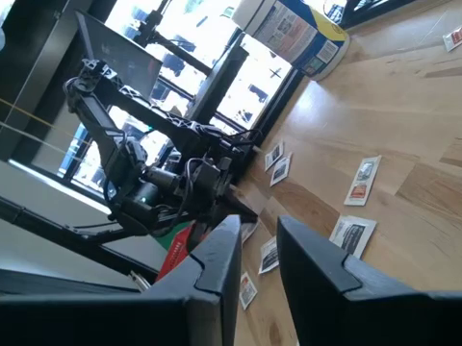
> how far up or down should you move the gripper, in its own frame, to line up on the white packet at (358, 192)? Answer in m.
0.084 metres down
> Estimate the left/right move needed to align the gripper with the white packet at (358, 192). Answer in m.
0.126 metres to the right
